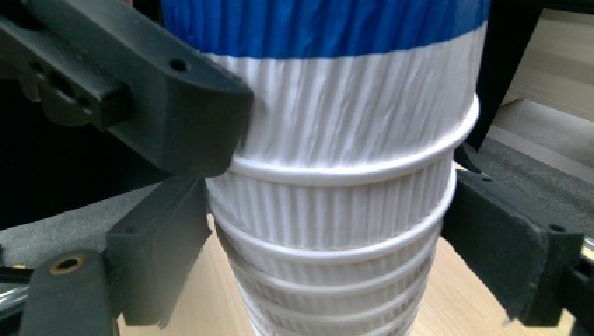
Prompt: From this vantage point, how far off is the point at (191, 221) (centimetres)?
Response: 8.2 centimetres.

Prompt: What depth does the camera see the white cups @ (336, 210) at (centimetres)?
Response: 5.9 centimetres.

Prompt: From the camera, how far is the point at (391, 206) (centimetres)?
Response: 6.1 centimetres.

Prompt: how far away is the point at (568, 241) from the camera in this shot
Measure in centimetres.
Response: 6.3 centimetres.

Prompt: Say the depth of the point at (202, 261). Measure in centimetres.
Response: 40.2 centimetres.

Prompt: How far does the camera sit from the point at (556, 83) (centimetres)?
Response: 135.9 centimetres.

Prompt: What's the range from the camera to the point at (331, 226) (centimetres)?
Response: 6.1 centimetres.

